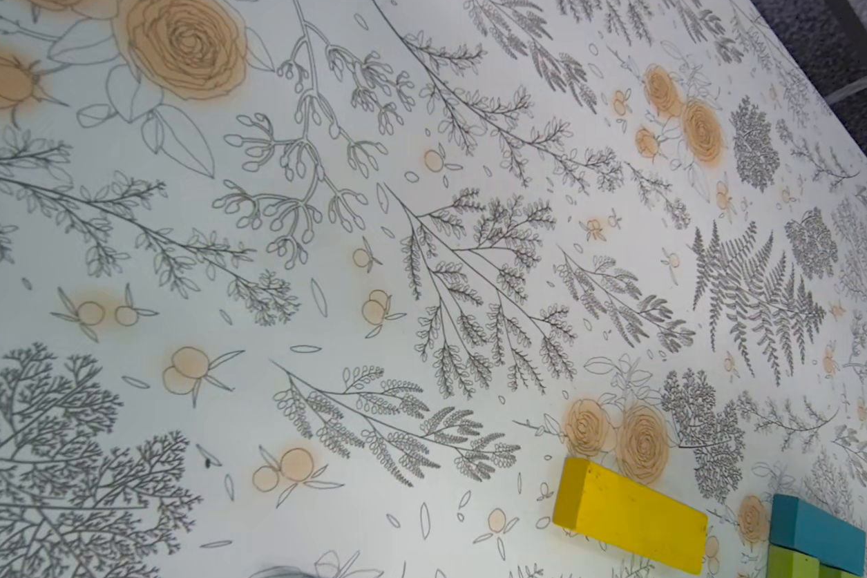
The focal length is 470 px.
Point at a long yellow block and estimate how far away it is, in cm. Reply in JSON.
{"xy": [606, 507], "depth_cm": 21.2}
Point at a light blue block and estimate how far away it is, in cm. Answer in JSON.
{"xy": [809, 530], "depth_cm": 29.0}
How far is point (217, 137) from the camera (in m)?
0.162
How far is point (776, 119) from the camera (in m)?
0.343
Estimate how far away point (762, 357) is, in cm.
30.7
